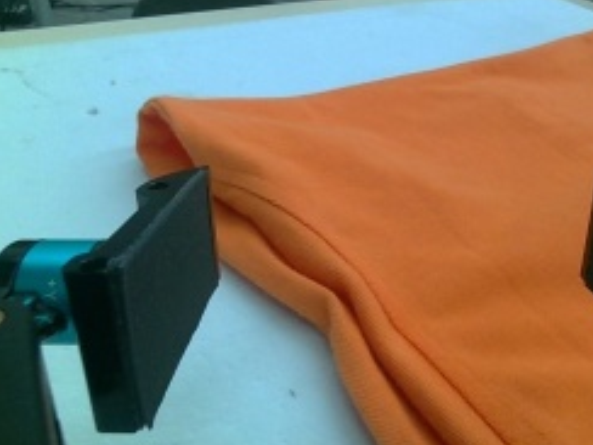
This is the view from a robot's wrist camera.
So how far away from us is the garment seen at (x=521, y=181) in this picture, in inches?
about 10.0 in
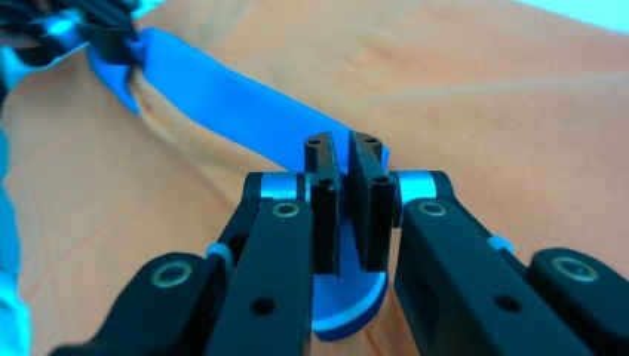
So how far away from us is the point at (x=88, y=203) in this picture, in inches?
about 7.6 in
